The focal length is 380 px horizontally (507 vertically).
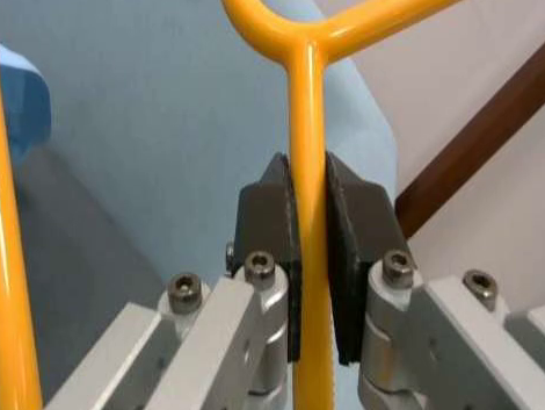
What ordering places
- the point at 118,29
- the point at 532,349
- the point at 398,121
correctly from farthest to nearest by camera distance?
the point at 398,121 → the point at 118,29 → the point at 532,349

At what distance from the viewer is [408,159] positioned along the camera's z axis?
68.5cm

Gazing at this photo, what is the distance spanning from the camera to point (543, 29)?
59.9 cm

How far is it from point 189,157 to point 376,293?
0.48 meters

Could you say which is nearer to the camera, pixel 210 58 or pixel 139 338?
pixel 139 338

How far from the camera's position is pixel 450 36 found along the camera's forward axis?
61.6cm

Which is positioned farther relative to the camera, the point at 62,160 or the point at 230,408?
the point at 62,160

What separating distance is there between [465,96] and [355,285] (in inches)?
25.74

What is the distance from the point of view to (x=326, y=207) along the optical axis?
0.392ft

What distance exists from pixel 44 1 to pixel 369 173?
47.0 cm

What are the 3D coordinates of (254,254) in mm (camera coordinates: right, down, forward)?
(-4, 9, 87)

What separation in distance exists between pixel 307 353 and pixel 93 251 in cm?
43.9

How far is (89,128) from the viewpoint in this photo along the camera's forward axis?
53.2cm

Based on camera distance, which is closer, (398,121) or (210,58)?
(210,58)

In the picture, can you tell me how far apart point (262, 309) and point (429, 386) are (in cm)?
3.5

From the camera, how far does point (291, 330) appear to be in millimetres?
96

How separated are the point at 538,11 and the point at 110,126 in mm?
680

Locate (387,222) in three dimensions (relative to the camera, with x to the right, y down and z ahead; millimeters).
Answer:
(30, 3, 98)

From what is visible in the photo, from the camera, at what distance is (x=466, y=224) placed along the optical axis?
0.73 m

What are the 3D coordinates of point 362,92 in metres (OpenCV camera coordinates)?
(0.131, -0.124, 0.545)

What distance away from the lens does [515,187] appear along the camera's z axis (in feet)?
2.28

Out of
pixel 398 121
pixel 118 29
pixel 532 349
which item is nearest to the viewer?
pixel 532 349

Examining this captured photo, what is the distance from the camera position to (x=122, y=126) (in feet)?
1.74
